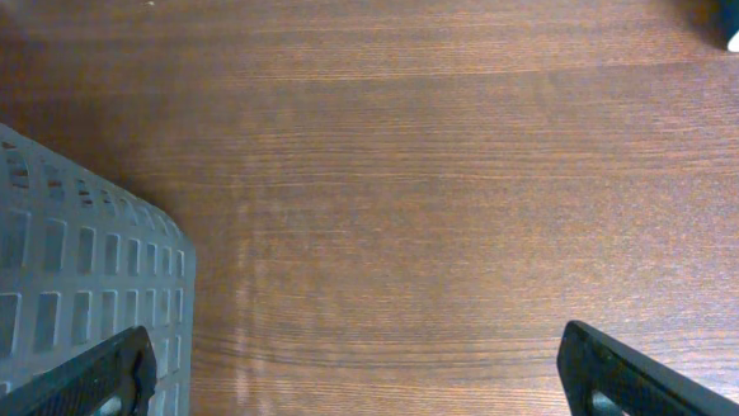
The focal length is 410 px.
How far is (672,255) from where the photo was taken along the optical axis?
354 mm

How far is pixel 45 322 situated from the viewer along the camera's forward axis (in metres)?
0.194

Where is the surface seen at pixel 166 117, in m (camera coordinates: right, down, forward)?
(-0.215, -0.096, 0.428)

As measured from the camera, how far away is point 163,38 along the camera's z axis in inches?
17.62

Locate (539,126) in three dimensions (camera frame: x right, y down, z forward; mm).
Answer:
(158, -77, 386)

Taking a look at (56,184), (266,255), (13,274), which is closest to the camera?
(13,274)

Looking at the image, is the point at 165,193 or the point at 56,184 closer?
the point at 56,184

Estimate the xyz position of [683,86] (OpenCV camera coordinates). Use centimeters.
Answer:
(28.8, -11.1, 37.9)

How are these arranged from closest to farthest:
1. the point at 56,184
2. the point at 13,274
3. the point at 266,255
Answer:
the point at 13,274
the point at 56,184
the point at 266,255

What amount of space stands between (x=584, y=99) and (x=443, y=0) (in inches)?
6.74

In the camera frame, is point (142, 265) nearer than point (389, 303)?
Yes

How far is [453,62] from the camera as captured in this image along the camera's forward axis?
0.407 metres

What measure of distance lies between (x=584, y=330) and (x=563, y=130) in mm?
340

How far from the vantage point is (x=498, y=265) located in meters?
0.367

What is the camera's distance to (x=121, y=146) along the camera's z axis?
42.7 centimetres

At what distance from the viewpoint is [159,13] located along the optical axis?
1.491 ft

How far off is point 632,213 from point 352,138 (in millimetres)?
261

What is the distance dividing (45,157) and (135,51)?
29.7cm

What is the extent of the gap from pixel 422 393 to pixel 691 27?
419 millimetres

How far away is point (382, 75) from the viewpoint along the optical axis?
1.352 feet

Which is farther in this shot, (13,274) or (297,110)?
(297,110)

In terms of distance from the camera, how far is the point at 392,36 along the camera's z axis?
0.419 m

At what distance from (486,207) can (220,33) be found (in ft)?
1.102
